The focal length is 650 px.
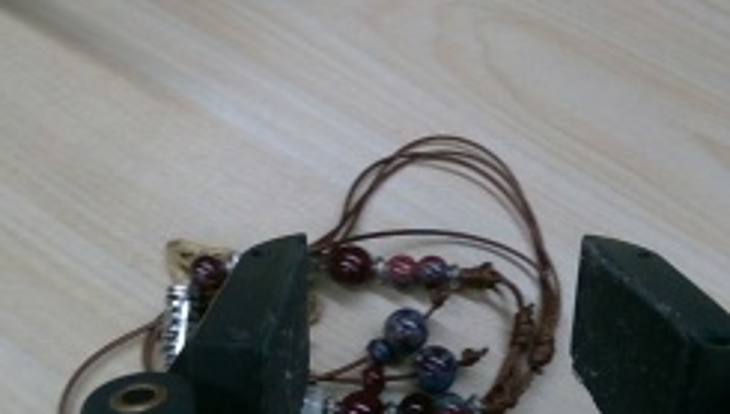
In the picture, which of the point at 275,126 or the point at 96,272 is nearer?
the point at 96,272

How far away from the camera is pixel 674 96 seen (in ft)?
0.61

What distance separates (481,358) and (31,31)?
150 millimetres

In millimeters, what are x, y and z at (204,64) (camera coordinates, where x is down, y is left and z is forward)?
(-39, 44, 183)

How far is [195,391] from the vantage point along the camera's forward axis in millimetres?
69

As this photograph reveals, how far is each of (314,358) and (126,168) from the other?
0.225ft

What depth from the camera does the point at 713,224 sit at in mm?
167

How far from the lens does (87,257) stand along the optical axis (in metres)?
0.15

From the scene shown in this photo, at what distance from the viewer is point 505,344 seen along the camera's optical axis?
0.15m

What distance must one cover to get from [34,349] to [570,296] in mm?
124

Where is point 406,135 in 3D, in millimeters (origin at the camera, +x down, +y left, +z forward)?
(-19, -11, 175)

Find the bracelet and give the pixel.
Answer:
(412, 335)

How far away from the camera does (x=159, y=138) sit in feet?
0.56

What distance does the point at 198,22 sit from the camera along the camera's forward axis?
189 mm

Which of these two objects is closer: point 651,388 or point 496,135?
point 651,388

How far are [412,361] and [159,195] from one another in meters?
0.07

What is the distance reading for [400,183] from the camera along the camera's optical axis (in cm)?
16.8
